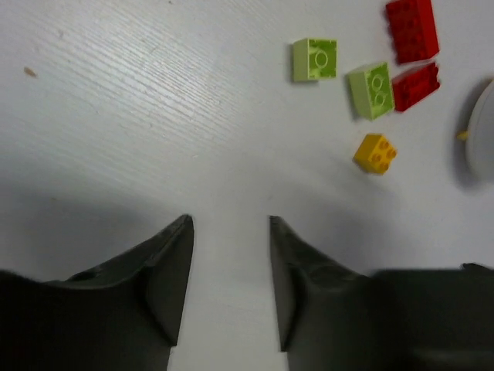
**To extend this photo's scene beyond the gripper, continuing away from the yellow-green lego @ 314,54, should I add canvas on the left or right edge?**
Left

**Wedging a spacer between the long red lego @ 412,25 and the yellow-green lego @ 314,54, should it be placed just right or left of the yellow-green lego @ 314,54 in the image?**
Right

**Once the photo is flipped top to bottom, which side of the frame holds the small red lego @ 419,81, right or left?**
Right

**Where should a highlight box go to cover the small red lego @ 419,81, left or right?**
Right

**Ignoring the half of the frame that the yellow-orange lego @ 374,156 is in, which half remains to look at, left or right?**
Left

